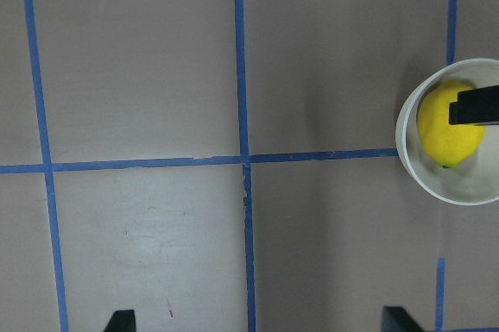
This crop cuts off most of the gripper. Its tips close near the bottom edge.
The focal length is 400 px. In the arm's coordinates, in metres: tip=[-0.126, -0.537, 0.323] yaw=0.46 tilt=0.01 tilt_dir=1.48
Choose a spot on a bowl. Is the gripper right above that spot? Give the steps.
Bowl: pixel (455, 191)
Going straight down, the gripper lands at: (235, 192)
Offset right in the image ≈ 0.241 m
Offset up in the image ≈ 0.003 m
Image right, in the arm's axes = (cos(yaw), sin(yaw)) = (cos(0.46), sin(0.46)) = (0.896, 0.444)
Image up, in the arm's axes = (-sin(yaw), cos(yaw)) = (-0.444, 0.896)
Move = offset right * image right + offset up * image up = 0.241 * (0.896, 0.444) + 0.003 * (-0.444, 0.896) = (0.215, 0.110) m
Target = tip + move = (-0.126, -0.537) + (0.215, 0.110) = (0.089, -0.427) m
Length of the move = sqrt(0.215^2 + 0.110^2) = 0.242 m
Lined up (within 0.02 m)? 0.242 >= 0.02, so no
